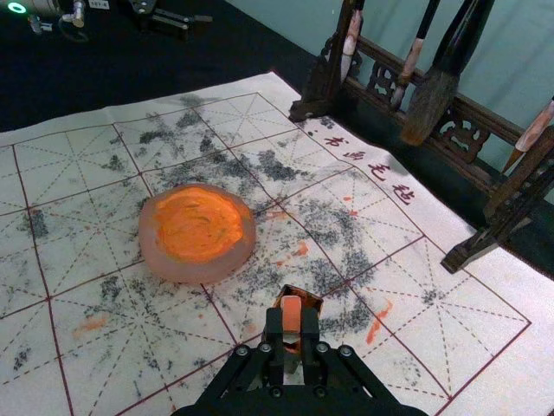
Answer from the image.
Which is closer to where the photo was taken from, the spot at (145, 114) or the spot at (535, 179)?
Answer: The spot at (535, 179)
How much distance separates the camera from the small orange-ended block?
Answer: 6.1in
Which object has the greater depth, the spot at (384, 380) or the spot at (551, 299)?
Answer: The spot at (551, 299)
